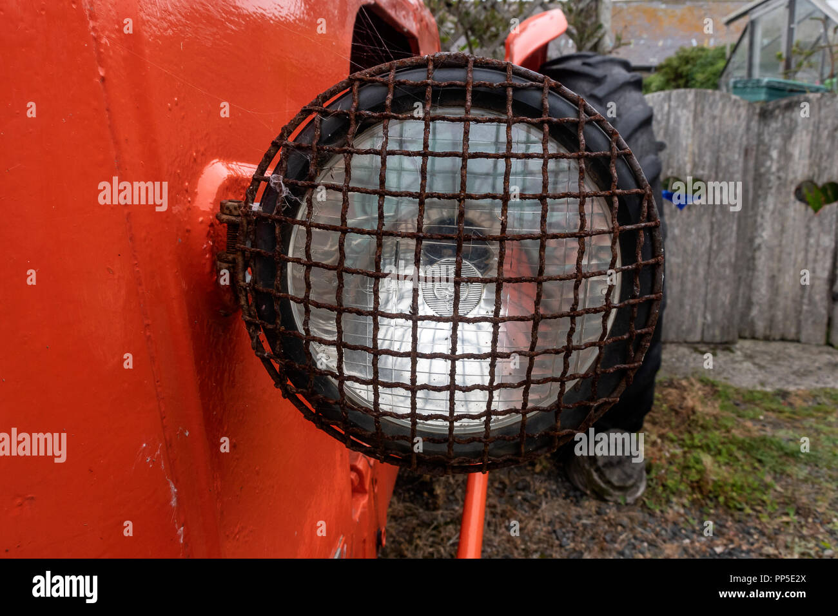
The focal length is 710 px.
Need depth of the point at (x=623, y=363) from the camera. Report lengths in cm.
105.5 centimeters
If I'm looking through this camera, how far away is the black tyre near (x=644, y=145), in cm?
212.4 centimeters
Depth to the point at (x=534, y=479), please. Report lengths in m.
2.469 meters
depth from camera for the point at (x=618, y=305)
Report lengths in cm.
100.4 centimeters
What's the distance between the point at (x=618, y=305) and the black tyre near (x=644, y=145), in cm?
128.0 centimeters
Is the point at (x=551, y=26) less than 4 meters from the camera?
yes
